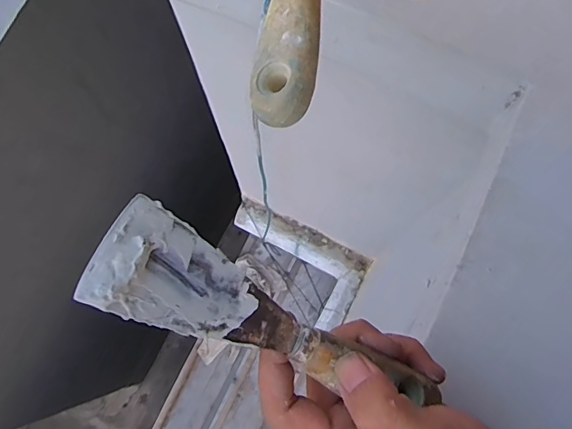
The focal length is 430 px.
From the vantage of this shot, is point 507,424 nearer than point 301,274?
Yes

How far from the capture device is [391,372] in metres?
0.205

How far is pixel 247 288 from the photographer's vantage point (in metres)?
0.190

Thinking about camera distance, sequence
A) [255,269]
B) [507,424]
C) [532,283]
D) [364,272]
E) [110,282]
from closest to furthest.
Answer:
[110,282] → [507,424] → [532,283] → [364,272] → [255,269]

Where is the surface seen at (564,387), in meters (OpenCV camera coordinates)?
(0.179, 0.111, 0.274)

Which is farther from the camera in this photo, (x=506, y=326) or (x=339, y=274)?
(x=339, y=274)

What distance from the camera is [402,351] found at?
21.8 cm

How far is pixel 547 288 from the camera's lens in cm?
29.5

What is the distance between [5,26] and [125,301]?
197.8 centimetres

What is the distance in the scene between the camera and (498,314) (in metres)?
0.283

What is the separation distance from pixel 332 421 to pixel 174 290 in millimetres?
91

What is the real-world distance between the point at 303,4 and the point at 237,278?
131 millimetres

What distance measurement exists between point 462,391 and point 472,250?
0.301ft

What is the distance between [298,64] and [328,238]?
105.4cm

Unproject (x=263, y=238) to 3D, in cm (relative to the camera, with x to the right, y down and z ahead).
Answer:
(-6.3, 6.6, 123.6)

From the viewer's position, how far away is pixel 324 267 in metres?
1.260

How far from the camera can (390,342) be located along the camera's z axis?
0.216 metres

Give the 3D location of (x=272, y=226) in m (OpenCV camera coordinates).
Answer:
(-0.037, 0.033, 1.223)

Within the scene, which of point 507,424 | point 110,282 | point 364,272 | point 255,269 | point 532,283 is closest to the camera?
point 110,282

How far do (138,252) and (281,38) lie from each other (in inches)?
4.58

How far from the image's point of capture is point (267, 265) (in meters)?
2.152

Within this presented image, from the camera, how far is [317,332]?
19.5 centimetres

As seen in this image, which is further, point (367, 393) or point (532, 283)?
point (532, 283)
